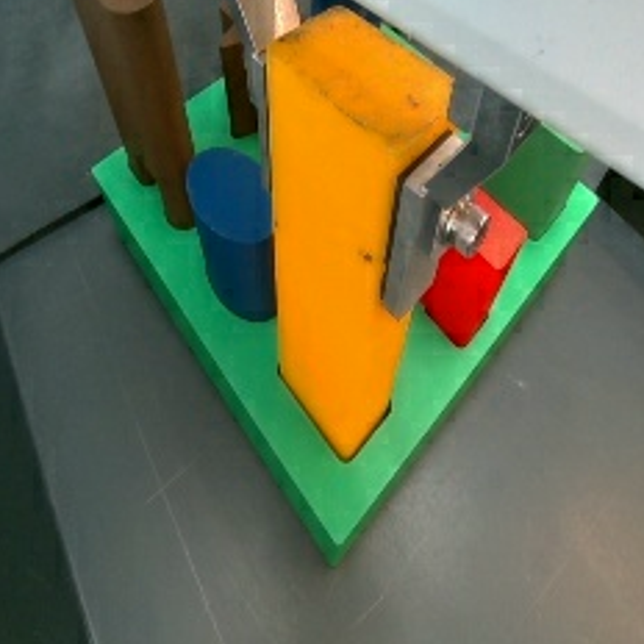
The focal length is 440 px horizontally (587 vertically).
(1) The point at (x=20, y=312) — depth? [cm]
Solution: 28.7 centimeters
(2) Range to the point at (x=290, y=481)? [cm]
Solution: 20.7 centimeters
(3) I'm wondering how far the point at (x=129, y=284) is from the point at (x=498, y=476). [cm]
Solution: 25.5 centimeters
(4) How far back from the lens is the point at (x=129, y=284)? [cm]
Solution: 29.8 centimeters
